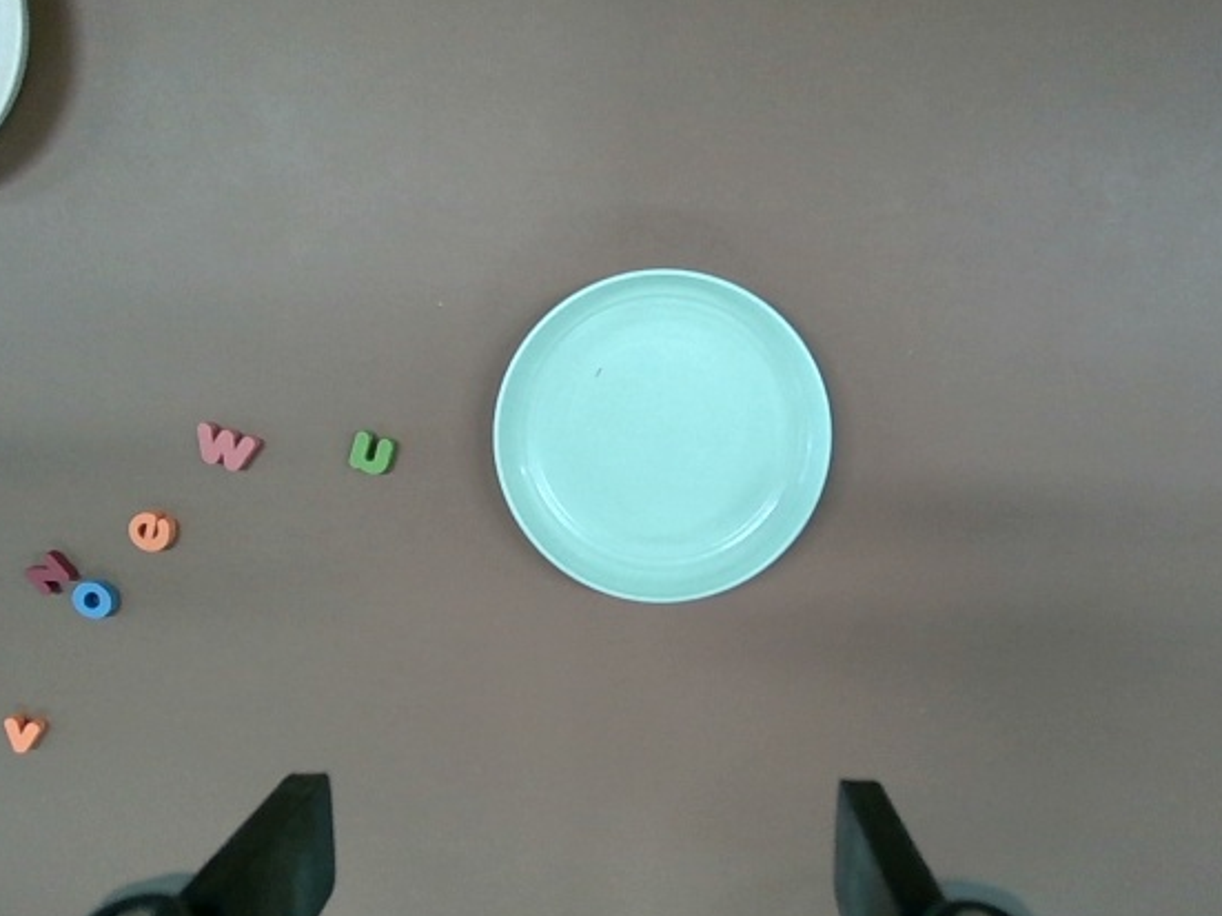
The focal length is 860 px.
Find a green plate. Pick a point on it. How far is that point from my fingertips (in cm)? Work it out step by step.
Where the fingertips would meet: at (592, 799), depth ≈ 16.4 cm
Green plate: at (664, 438), depth ≈ 52.7 cm
Forward = object depth - fingertip depth = 52.7 - 16.4 = 36.3 cm
Right of the fingertips ≈ 2.0 cm
Down from the fingertips ≈ -9.0 cm
Total distance = √(forward² + right² + down²) = √(36.3² + 2.0² + (-9.0)²) = 37.5 cm
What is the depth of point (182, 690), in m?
0.574
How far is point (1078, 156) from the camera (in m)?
0.493
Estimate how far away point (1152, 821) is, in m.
0.585
